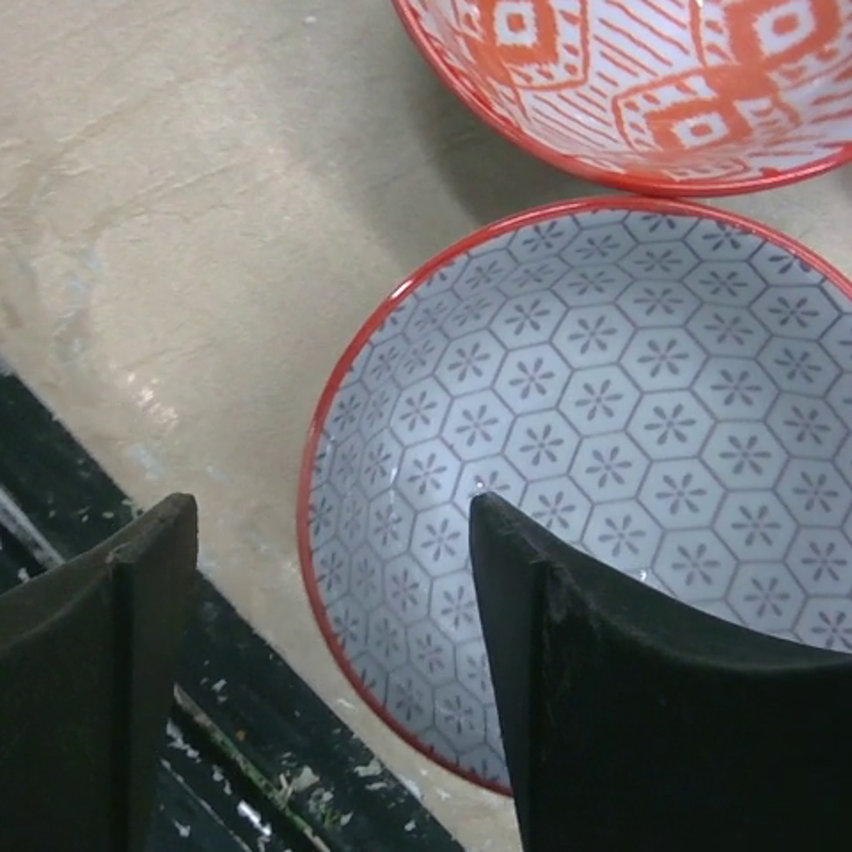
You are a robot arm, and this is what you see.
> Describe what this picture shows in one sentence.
Two dark gripper fingers reach over a pair of patterned, red-rimmed dishes sitting on a worn beige surface with a dark, chipped edge.
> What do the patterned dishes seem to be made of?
Glazed ceramic
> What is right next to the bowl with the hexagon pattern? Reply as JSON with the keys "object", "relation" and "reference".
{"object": "orange and white patterned bowl", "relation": "next to", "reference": "bowl with the hexagon pattern"}
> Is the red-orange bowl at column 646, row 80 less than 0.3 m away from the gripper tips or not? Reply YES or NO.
YES.
